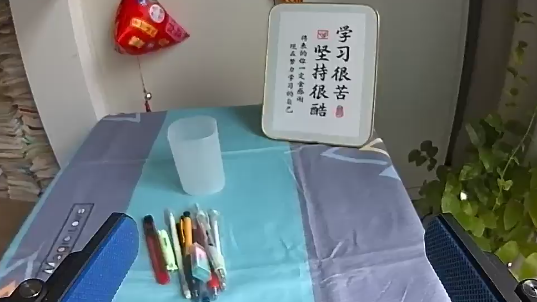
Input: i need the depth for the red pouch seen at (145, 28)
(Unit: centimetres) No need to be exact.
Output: about 73 centimetres
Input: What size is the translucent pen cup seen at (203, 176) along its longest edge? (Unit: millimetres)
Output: about 115 millimetres
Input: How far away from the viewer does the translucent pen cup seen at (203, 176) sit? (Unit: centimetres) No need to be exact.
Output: about 47 centimetres
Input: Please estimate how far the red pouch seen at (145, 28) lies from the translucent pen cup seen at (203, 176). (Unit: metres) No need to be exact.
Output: about 0.44 metres
